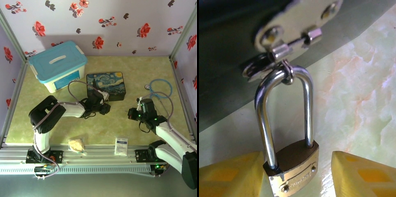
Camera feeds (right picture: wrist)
- In this image, how far are the gripper's fingertips from the brass padlock @ (293, 164) (cm)? Number only.
= 1.9
